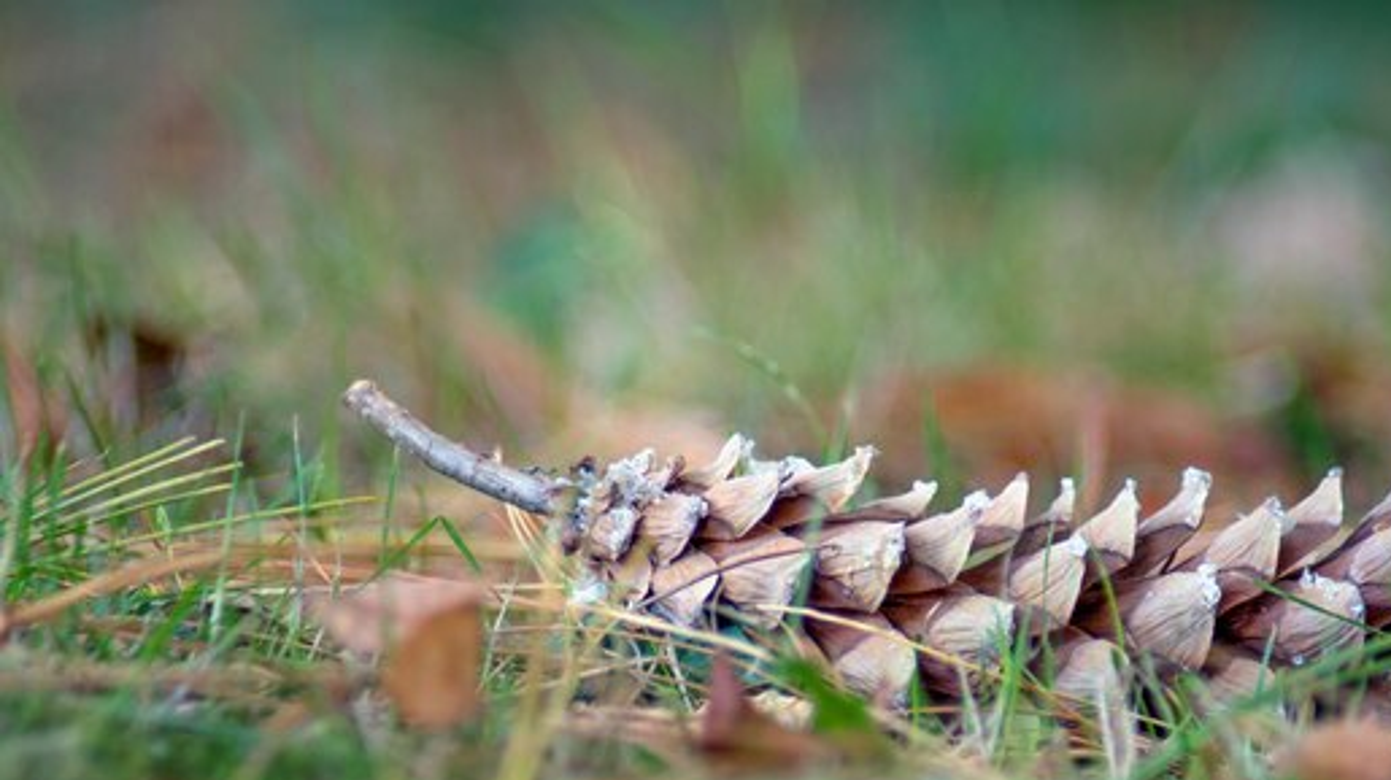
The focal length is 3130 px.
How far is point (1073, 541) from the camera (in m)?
0.392
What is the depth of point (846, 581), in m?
0.392
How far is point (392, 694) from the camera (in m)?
0.351
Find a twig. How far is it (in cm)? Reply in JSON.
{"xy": [452, 454], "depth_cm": 39.7}
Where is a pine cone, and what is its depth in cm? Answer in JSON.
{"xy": [1052, 568], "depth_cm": 39.2}
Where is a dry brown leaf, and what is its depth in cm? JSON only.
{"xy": [417, 643], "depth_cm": 34.9}
